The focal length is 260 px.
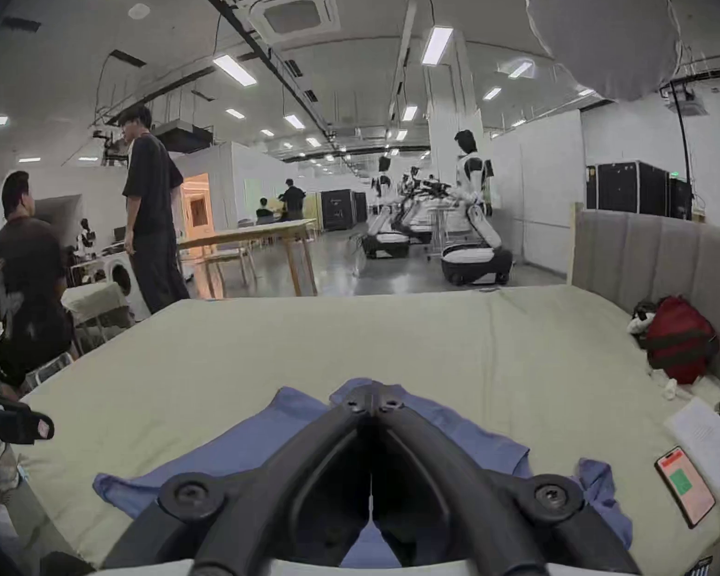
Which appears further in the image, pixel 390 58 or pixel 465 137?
pixel 390 58

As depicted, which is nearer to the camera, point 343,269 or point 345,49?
point 343,269

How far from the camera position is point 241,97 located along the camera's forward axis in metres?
6.101

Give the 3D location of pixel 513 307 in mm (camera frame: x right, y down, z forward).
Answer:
(537, 73, 814)

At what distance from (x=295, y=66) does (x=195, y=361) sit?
7.807 metres

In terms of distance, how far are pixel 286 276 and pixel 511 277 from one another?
9.237 ft

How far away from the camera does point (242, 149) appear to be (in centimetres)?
619.8

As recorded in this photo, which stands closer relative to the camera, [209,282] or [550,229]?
[550,229]

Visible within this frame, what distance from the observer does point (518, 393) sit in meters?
0.434

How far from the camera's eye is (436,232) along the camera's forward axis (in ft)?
14.352

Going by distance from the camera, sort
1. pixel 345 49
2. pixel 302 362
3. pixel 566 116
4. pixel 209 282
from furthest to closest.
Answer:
pixel 345 49 → pixel 209 282 → pixel 566 116 → pixel 302 362

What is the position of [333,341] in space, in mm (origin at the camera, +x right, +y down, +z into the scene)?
(-76, 153, 739)

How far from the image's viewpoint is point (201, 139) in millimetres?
5335

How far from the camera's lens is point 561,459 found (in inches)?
10.43

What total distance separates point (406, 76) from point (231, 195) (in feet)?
18.526

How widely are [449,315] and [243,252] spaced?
2.807m

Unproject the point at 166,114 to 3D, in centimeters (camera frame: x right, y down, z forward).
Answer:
(-571.1, -492.2, 512.4)

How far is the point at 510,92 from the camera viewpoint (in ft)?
18.889

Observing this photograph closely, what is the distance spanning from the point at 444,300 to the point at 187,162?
8160 millimetres

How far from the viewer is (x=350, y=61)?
203.47 inches

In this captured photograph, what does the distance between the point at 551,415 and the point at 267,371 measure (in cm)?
62.5

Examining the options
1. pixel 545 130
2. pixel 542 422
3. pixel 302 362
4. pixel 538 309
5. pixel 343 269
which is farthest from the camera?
pixel 343 269

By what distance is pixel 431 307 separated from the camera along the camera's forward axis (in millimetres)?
918
